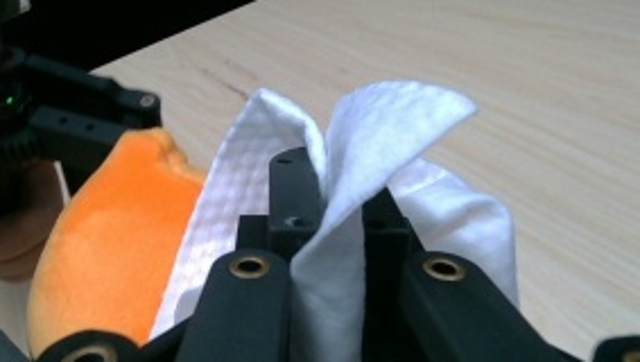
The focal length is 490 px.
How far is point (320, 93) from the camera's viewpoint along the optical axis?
396mm

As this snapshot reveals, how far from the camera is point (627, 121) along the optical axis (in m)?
0.32

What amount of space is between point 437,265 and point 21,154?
0.15 metres

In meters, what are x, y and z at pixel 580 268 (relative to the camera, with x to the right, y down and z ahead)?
(0.119, 0.040, 0.243)

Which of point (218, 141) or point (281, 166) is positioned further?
point (218, 141)

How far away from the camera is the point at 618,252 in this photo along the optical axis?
24.7 centimetres

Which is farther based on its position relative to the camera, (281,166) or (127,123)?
(127,123)

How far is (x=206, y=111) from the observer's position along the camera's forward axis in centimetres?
39.8

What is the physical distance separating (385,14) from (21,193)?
398 mm

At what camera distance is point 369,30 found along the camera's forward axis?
0.47 m

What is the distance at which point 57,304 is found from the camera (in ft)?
0.36

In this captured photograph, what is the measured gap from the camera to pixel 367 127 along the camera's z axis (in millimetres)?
91

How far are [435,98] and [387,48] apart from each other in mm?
364

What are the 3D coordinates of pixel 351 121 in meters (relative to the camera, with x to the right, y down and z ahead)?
(0.006, -0.012, 0.097)

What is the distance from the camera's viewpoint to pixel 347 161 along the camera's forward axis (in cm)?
8.8

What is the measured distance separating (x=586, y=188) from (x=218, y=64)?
1.072 feet

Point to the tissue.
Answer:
[378,141]

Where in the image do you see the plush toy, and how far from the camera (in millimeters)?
(118, 231), 118 millimeters

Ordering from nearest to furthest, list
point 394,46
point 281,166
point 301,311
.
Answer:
point 301,311 → point 281,166 → point 394,46
